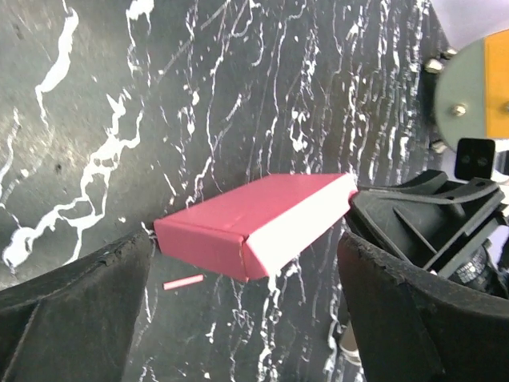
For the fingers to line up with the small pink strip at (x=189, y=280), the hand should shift 4.1 cm left.
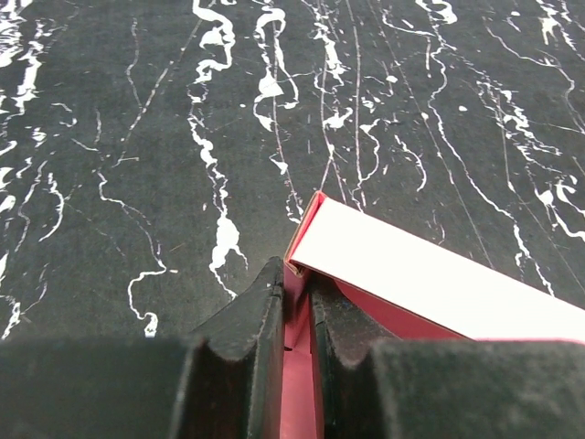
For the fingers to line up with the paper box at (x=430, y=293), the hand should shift 3.3 cm right.
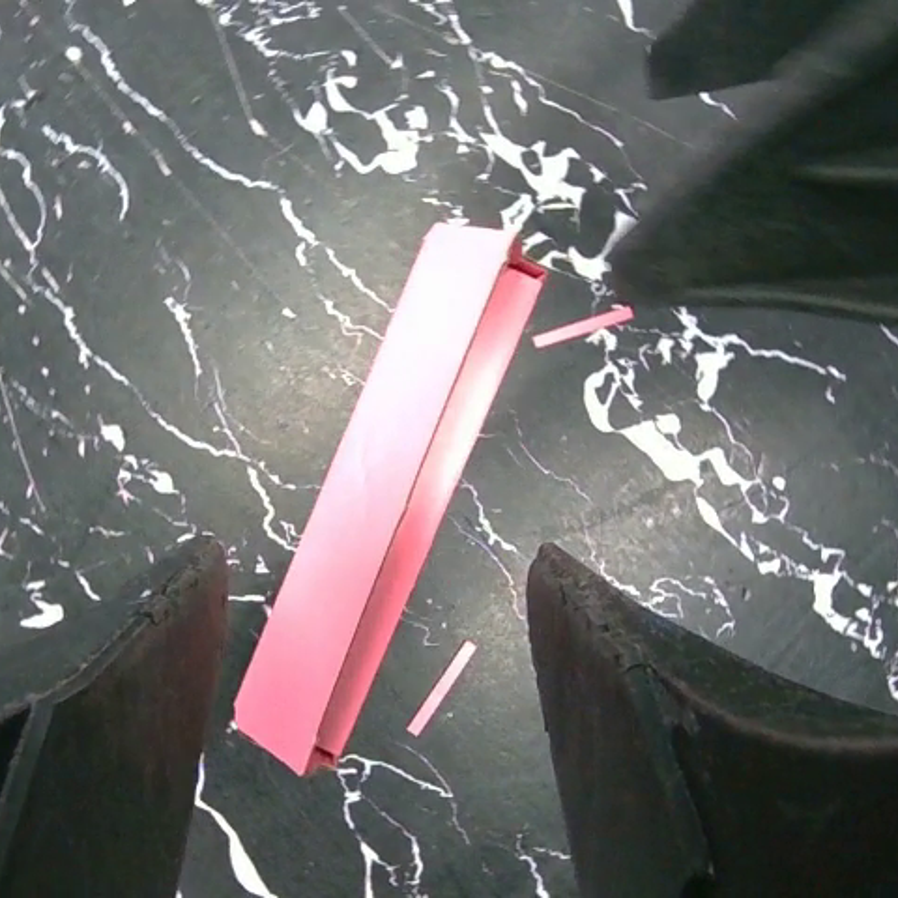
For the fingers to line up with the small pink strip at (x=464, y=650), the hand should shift 2.8 cm right.
